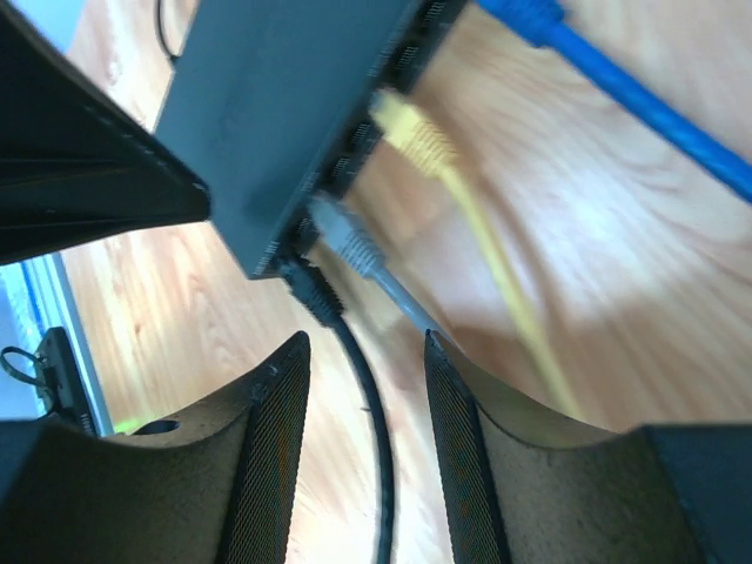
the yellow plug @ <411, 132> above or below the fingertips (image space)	above
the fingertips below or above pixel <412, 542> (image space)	above
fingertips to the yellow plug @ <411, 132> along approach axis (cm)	4.2
